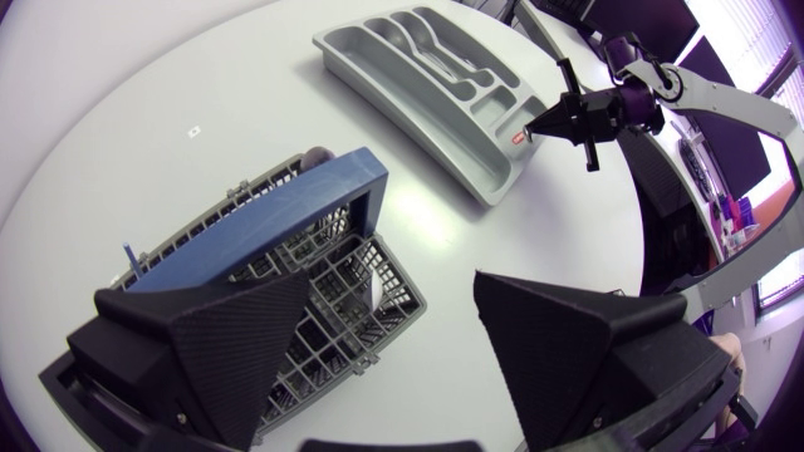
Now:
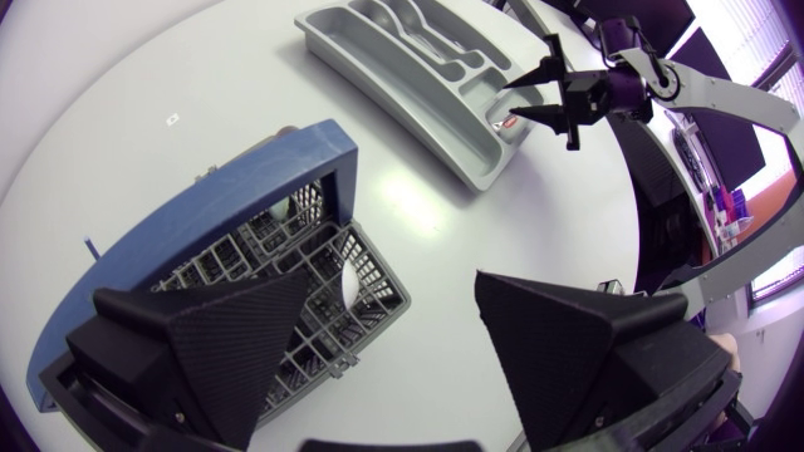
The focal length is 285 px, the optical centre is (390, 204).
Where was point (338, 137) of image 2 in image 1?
[372, 163]
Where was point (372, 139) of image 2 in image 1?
[387, 155]
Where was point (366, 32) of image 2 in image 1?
[381, 50]
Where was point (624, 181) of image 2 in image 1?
[630, 193]
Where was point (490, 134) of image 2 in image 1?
[500, 151]
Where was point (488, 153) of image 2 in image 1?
[497, 170]
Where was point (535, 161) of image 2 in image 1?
[543, 176]
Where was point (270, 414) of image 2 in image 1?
[296, 410]
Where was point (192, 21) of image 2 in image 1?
[211, 36]
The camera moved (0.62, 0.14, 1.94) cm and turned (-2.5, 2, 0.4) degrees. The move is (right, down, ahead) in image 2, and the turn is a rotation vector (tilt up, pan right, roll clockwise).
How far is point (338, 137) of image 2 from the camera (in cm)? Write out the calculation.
Match in image 1: (372, 163)
Lens distortion: small
With the camera's turn undone = (372, 163) rotated by (2.5, -2, -0.4) degrees = (361, 150)
Parallax in x = 361 − 338 = 23 px
Pixels from centre = 361 − 390 = -29 px
Depth = (focal length × move right − pixels from centre × move ahead) / parallax = (285 × 0.62 − (-29) × 1.94) / 23 = (176.7 − (-56.26)) / 23 = 232.96 / 23 = 10.1 cm
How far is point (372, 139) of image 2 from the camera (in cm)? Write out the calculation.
Match in image 1: (387, 155)
Lens distortion: small
With the camera's turn undone = (387, 155) rotated by (2.5, -2, -0.4) degrees = (377, 142)
Parallax in x = 377 − 372 = 5 px, too small to triangulate
Depth by eye ≈ 34.8 cm
